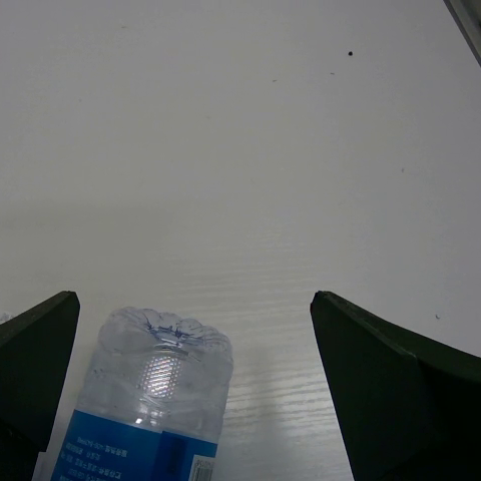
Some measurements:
fingertips → the bottle ... 4.7 centimetres
depth at the blue label ... 13.7 centimetres
the blue label left-right offset ... 3.2 centimetres to the left
